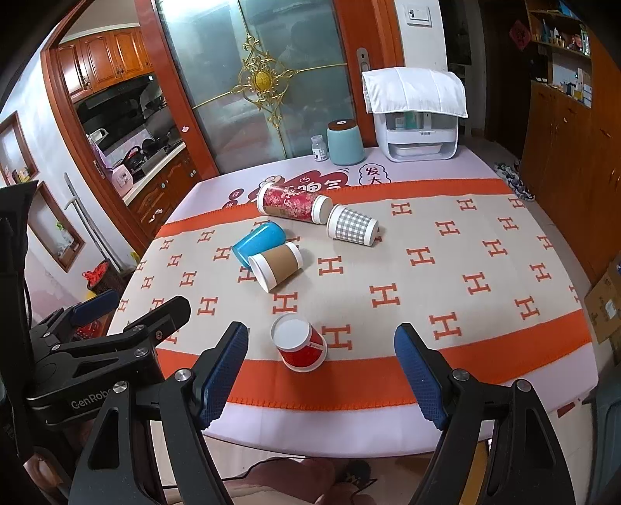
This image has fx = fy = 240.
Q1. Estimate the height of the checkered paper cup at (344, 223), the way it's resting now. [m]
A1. 0.066

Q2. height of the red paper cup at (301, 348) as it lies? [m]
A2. 0.075

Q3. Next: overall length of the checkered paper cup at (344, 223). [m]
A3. 0.095

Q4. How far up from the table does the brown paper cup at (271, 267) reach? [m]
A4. 0.071

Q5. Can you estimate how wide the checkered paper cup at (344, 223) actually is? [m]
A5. 0.059

